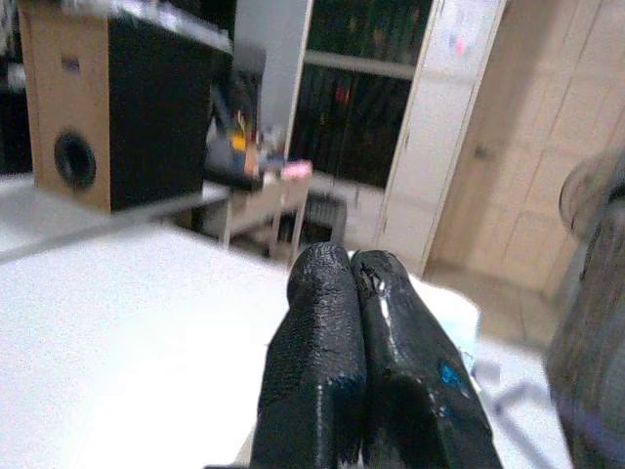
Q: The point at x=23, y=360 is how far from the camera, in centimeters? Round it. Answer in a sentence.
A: The range from the camera to the point at x=23, y=360 is 40 cm.
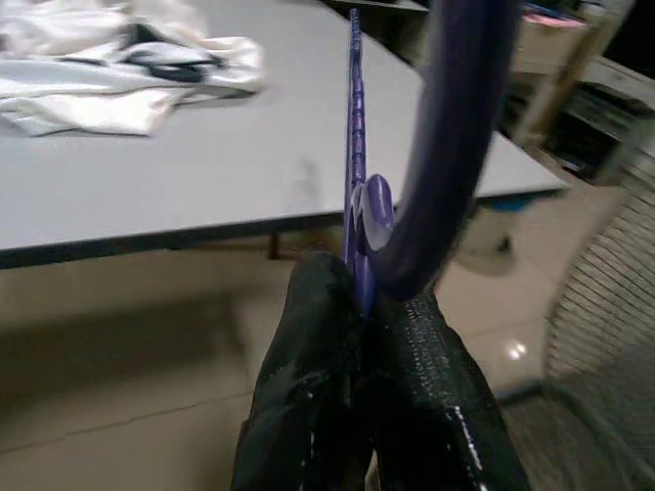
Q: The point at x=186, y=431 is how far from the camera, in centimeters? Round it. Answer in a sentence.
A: The range from the camera to the point at x=186, y=431 is 87 cm.
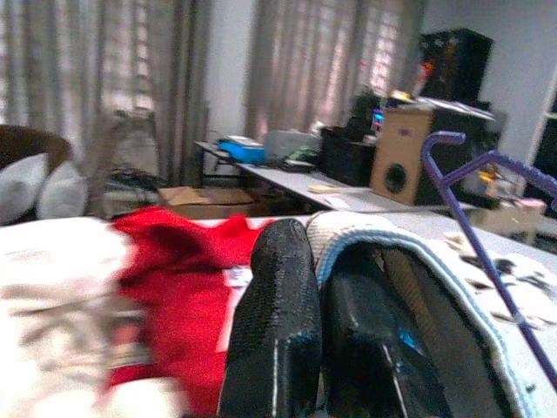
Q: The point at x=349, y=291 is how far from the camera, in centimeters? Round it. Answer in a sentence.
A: The range from the camera to the point at x=349, y=291 is 7 cm.
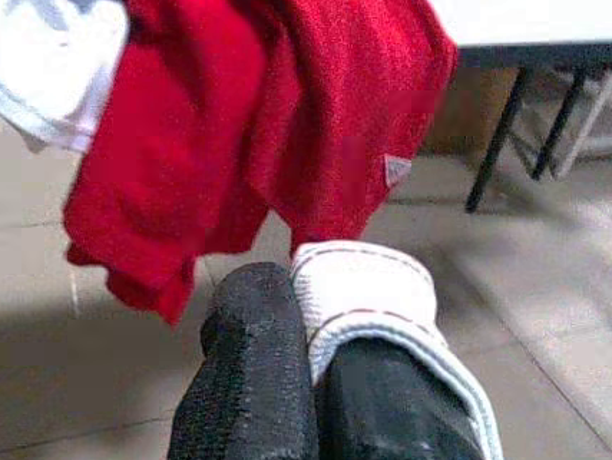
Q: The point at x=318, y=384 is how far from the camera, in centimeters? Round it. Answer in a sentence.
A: The range from the camera to the point at x=318, y=384 is 7 cm.
